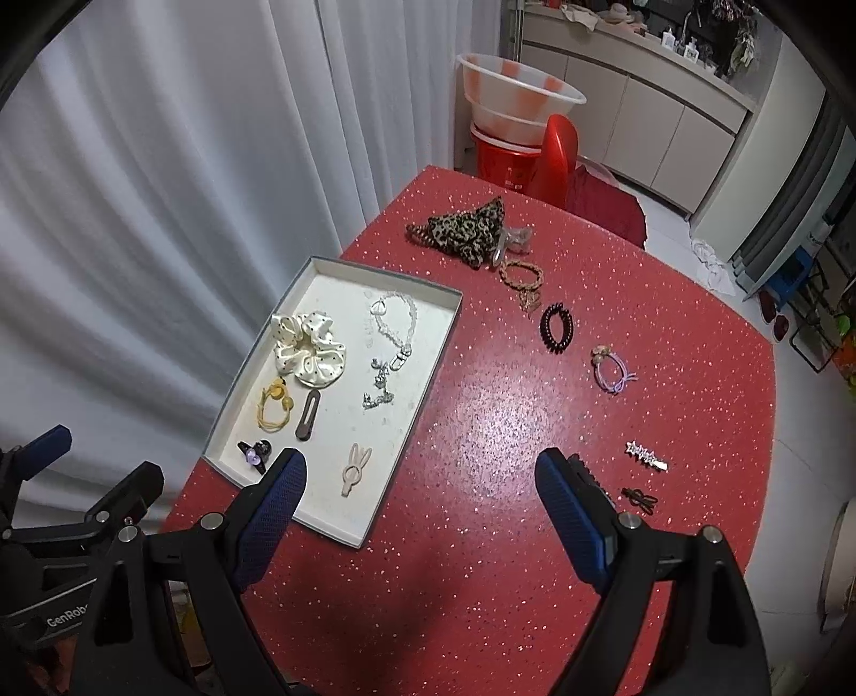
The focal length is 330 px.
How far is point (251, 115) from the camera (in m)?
0.366
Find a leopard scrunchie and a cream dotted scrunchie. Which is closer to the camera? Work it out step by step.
Leopard scrunchie: at (465, 230), depth ≈ 41.2 cm
Cream dotted scrunchie: at (310, 348), depth ≈ 36.7 cm
Depths: 36.7 < 41.2
Answer: cream dotted scrunchie
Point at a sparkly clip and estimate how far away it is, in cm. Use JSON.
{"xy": [648, 454], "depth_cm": 30.0}
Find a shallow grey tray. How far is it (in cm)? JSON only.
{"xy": [430, 368], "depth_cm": 36.4}
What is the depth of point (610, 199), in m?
0.828
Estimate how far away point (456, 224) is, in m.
0.419
